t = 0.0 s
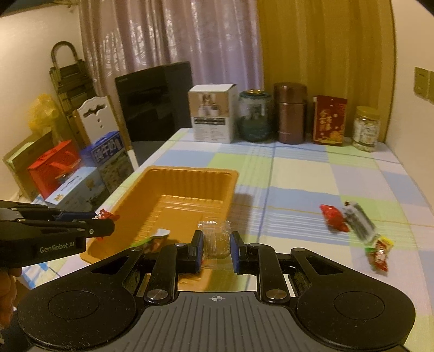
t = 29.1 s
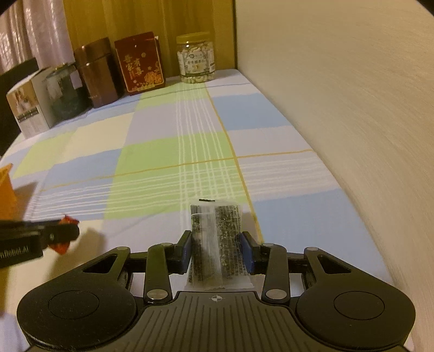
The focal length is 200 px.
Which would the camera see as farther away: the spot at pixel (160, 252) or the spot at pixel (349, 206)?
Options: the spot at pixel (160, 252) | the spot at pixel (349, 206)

the spot at pixel (349, 206)

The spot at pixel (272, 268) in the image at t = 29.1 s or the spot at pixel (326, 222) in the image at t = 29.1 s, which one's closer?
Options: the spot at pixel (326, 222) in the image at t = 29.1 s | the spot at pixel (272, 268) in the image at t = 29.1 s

the spot at pixel (272, 268) in the image at t = 29.1 s

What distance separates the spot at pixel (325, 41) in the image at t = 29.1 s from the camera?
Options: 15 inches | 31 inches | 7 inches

7 inches

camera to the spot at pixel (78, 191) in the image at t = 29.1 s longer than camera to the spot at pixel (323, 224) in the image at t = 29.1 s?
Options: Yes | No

Yes

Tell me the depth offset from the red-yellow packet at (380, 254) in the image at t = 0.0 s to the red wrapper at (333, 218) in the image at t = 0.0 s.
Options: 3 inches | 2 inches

3 inches

